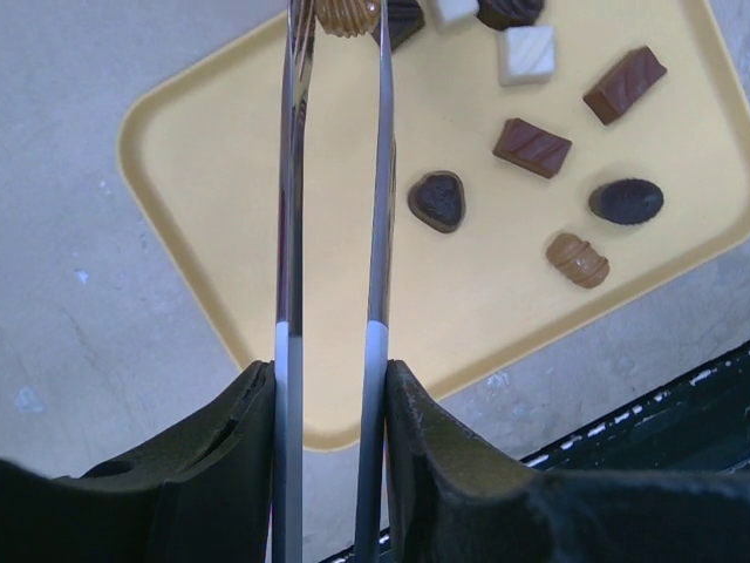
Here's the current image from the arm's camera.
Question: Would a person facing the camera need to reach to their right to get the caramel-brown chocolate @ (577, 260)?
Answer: no

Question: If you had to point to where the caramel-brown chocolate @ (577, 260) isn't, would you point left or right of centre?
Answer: left

